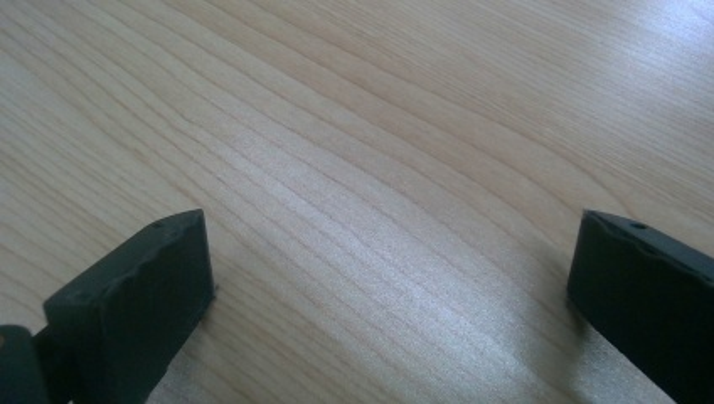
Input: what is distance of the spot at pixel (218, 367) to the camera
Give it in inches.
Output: 3.5 inches.
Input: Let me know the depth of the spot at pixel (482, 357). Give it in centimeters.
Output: Its depth is about 9.0 centimeters.
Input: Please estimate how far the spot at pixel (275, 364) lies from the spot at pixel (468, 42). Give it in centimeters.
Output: Somewhere around 12.7 centimeters.
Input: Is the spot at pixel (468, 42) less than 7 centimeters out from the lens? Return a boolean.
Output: False
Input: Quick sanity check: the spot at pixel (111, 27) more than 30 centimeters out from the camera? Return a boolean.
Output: False
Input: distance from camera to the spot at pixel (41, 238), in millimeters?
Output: I'd say 104 millimeters.
